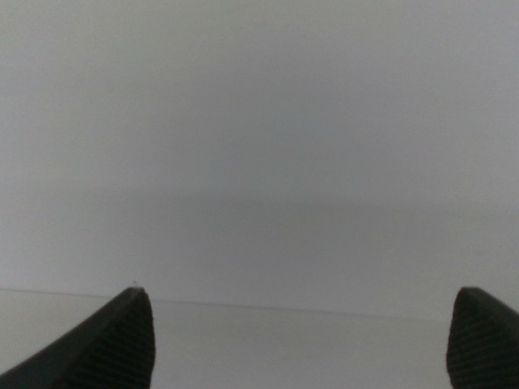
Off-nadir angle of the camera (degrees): 65
